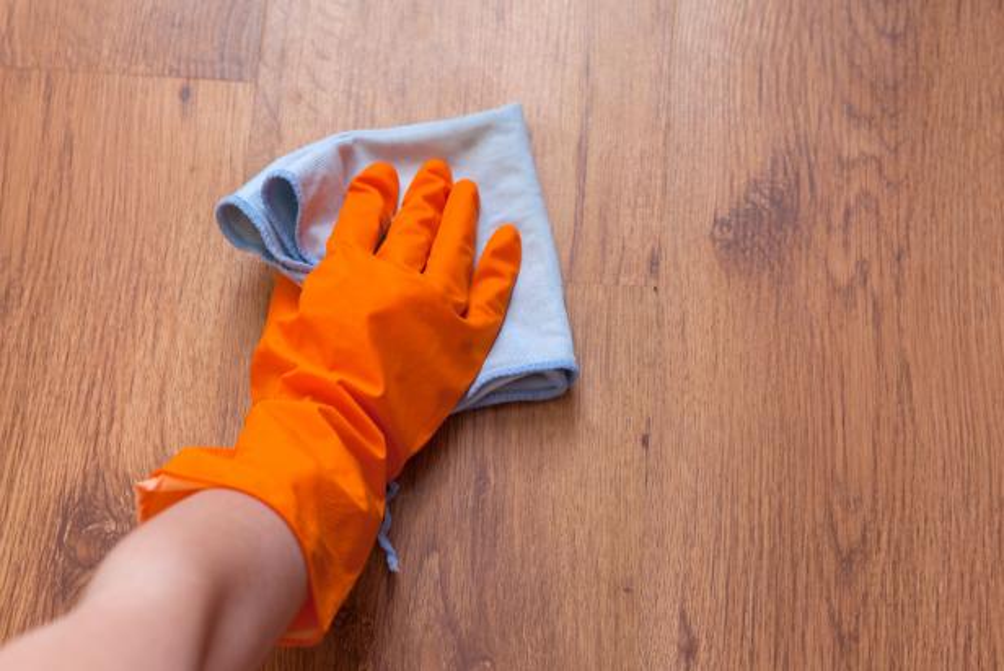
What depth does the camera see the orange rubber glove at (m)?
0.814 m

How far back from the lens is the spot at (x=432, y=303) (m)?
0.833 m

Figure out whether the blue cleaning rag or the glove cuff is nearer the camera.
the glove cuff

